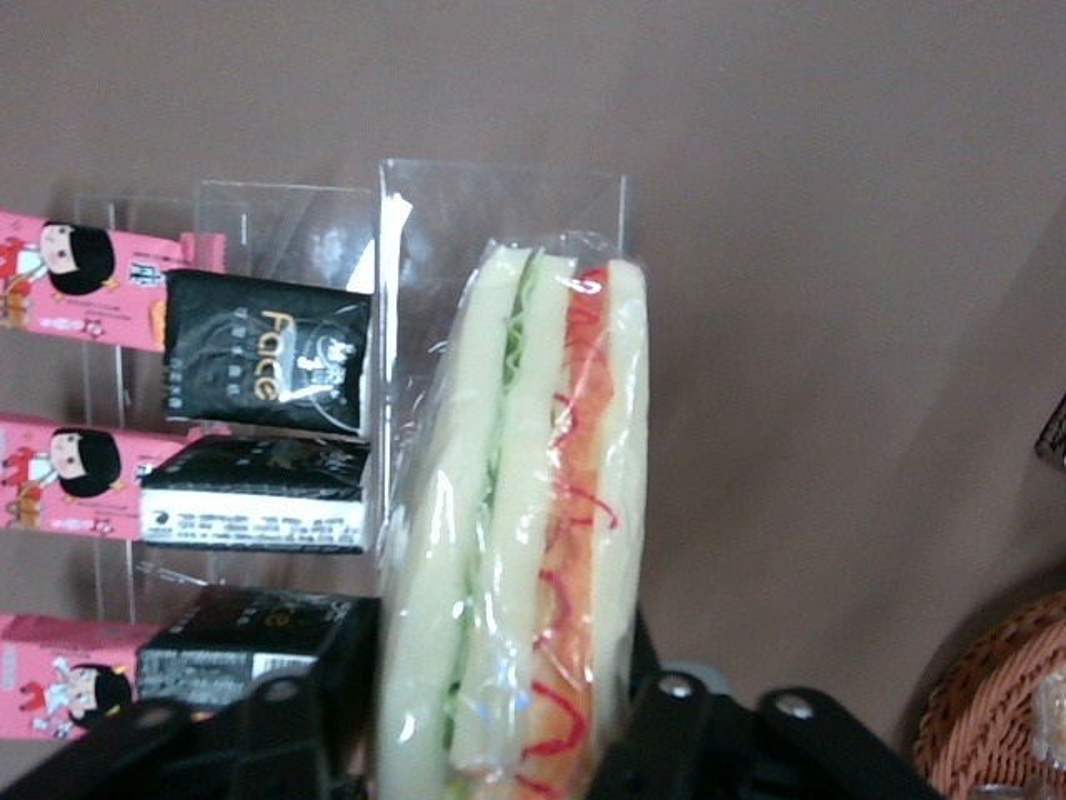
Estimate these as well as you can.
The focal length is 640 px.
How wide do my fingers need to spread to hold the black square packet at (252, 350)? My estimate is 6.8 centimeters.
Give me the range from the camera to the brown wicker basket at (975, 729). That's 33.5 centimeters.
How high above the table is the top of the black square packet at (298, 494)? It reaches 14.5 centimeters.
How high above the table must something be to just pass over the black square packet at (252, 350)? Its top is 12.2 centimeters up.
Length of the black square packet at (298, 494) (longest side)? Around 7.1 centimeters long.
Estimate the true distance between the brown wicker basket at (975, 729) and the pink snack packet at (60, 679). Straight line: 45.3 centimeters.
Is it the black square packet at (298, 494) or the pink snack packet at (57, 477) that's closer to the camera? It's the black square packet.
